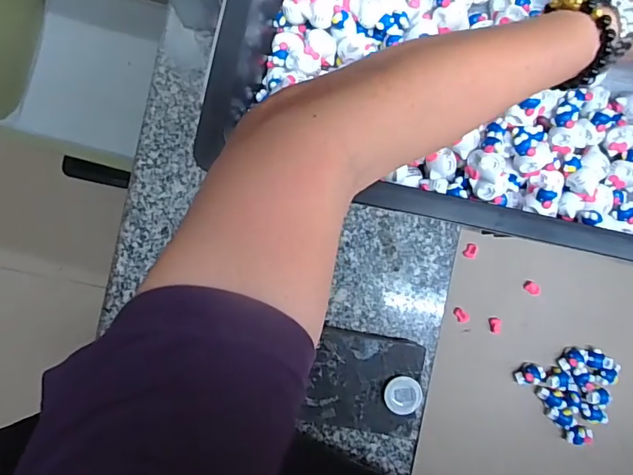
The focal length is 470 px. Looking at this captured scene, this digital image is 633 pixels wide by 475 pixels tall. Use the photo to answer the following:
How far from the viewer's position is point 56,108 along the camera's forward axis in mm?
925

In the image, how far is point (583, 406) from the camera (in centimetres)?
38.2

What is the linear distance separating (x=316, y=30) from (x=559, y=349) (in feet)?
1.058

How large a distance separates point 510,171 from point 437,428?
0.902ft

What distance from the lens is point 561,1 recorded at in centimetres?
28.1

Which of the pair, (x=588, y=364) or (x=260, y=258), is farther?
(x=588, y=364)

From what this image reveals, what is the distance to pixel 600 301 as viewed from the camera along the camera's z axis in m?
0.413

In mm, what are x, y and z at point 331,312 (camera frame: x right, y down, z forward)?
(12, 63, 395)

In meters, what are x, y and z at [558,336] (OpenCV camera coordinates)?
(0.203, 0.083, 0.393)

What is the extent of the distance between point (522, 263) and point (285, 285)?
27.5cm

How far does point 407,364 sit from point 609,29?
0.261 metres

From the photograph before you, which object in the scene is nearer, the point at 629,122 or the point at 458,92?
the point at 458,92

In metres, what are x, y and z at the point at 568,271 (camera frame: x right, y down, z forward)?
(0.219, 0.030, 0.406)

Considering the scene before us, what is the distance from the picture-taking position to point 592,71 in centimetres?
28.7

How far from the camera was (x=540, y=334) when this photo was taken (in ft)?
1.286

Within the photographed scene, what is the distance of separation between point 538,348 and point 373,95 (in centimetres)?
28.2

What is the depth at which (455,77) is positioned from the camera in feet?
0.783

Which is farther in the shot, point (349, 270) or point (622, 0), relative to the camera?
point (349, 270)

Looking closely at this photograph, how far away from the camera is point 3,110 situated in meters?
0.877

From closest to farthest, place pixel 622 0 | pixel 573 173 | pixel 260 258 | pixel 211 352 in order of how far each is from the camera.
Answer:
pixel 211 352
pixel 260 258
pixel 622 0
pixel 573 173

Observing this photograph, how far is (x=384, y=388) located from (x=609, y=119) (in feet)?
0.895

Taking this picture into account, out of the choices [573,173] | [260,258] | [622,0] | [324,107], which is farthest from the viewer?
[573,173]

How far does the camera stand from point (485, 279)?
39.0cm
